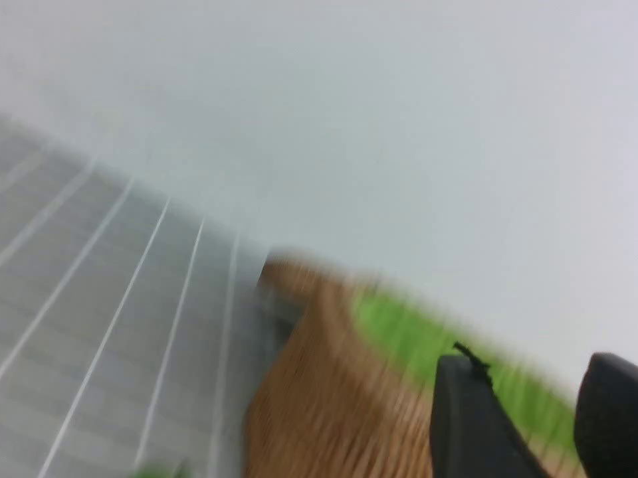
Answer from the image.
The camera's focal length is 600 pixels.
What's the as-the-crow-flies distance from the surface at (460, 302) to the surface at (384, 62)? [mm] Leave out the unit.
341
If I'm looking through this camera, how far away is the surface at (204, 400)? [mm] Leave out the unit.
470
which one closer to camera, the surface at (199, 373) or the surface at (447, 54)?
surface at (199, 373)
Could you check if the surface at (501, 370) is closer to the camera than 800 mm? (yes/no)
Yes
Which is further off, the surface at (384, 62) or the surface at (460, 302)?
surface at (460, 302)
What's the range from the camera to the surface at (512, 183)? [mm] Leave out the unit.
742
